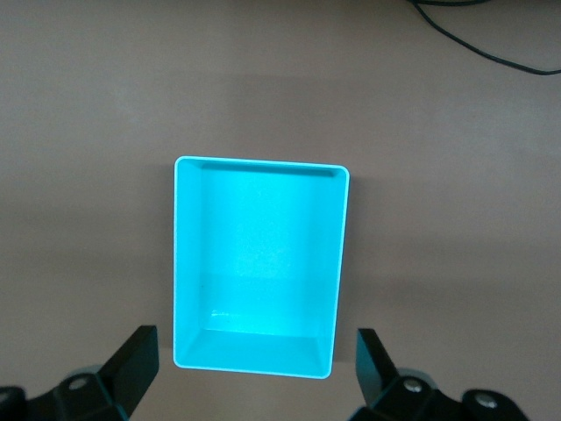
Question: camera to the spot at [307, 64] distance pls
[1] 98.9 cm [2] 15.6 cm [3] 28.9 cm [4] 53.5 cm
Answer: [4] 53.5 cm

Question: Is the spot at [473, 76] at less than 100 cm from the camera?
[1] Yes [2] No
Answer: [1] Yes

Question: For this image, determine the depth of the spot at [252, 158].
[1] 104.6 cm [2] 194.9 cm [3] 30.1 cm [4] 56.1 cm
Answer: [4] 56.1 cm

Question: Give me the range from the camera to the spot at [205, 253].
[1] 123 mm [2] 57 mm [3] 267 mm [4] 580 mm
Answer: [4] 580 mm

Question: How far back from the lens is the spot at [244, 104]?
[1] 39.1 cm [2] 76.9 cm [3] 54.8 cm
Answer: [3] 54.8 cm

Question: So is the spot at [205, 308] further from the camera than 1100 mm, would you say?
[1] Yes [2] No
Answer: [2] No

